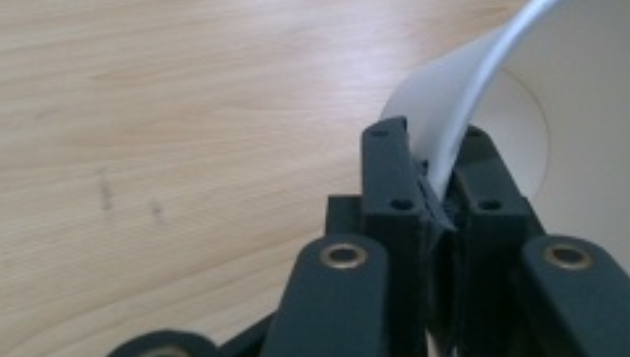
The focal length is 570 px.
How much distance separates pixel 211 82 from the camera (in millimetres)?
359

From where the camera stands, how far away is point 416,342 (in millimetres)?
81

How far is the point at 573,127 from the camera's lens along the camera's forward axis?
0.630ft

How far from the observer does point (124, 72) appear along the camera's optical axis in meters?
0.36

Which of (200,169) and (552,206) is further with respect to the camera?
(200,169)

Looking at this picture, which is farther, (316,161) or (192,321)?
(316,161)

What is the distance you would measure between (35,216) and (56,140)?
0.05 metres

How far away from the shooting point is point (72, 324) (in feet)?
0.79

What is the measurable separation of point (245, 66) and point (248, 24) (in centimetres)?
5.3

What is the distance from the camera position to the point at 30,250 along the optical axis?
263 mm

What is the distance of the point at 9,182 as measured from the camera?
0.950 feet

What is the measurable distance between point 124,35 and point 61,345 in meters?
0.23

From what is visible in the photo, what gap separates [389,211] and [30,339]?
0.20m

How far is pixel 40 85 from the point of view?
34.4 cm

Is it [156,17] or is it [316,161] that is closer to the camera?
[316,161]

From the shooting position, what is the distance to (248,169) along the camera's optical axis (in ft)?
1.01

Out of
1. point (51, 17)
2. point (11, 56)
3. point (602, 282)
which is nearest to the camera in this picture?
point (602, 282)

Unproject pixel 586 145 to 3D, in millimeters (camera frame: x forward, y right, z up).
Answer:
(189, 94, 11)

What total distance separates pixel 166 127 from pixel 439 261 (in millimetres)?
265

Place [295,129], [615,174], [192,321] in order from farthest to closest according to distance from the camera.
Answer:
[295,129], [192,321], [615,174]

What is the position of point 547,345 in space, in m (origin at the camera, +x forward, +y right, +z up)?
(0.065, 0.027, -0.019)

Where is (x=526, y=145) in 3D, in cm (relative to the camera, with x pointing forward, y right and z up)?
(20.5, 7.8, 1.2)
